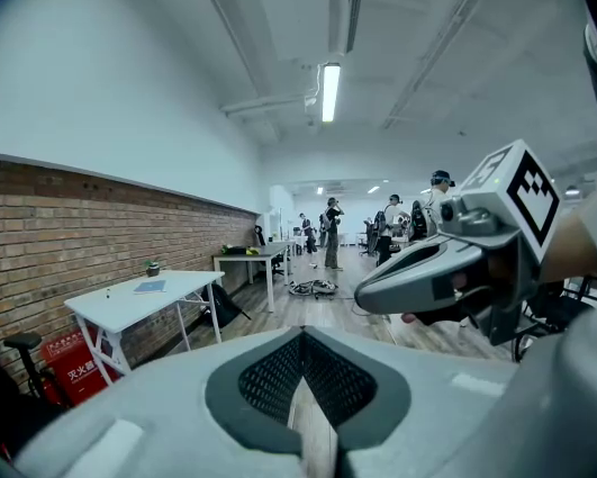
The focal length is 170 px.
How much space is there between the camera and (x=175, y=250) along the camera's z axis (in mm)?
1475

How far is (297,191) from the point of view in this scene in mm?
5145

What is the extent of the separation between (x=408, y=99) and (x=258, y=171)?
3278 mm

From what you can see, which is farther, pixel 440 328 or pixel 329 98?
pixel 329 98

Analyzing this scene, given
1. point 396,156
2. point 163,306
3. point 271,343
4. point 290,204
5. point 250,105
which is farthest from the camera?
point 290,204

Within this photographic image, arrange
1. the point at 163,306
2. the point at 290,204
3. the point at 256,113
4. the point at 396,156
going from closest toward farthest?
the point at 163,306 → the point at 256,113 → the point at 396,156 → the point at 290,204

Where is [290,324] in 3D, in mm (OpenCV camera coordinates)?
(-92, 956, 1769)

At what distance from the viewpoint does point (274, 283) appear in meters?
3.21

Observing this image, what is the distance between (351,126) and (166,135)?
367.1 cm

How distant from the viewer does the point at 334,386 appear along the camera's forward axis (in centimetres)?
7.3

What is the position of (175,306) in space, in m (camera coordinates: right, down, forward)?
(-1.002, 0.544, 1.159)

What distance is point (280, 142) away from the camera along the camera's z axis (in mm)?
3686

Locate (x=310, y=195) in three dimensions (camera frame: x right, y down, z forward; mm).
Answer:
(377, -1361, 5146)

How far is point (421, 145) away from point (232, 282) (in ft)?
16.44

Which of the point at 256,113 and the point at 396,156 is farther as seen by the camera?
the point at 396,156

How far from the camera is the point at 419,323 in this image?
58.30 inches

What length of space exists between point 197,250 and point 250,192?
5.716 feet

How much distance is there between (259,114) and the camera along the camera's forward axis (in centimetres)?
258.8

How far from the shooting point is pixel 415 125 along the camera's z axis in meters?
3.16

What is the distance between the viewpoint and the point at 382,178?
3.50 metres

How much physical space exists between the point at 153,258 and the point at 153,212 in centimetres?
39.6

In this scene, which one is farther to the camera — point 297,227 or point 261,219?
point 297,227

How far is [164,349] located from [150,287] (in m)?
0.90
